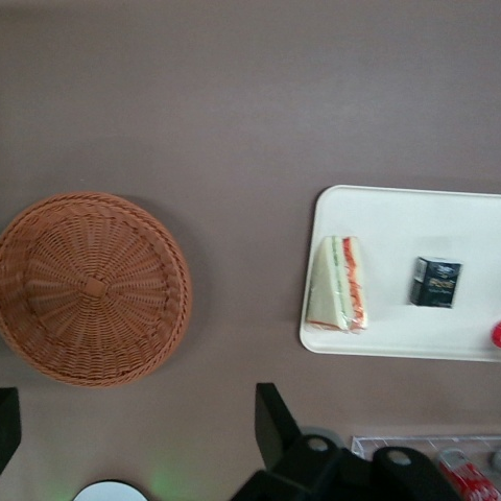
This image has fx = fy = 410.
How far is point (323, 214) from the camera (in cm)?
59.9
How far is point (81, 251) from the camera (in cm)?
60.3
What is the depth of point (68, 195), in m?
0.543
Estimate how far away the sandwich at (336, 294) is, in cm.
60.4
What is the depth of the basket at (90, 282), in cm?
61.6
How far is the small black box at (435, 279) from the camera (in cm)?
61.5
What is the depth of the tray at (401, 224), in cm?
65.8
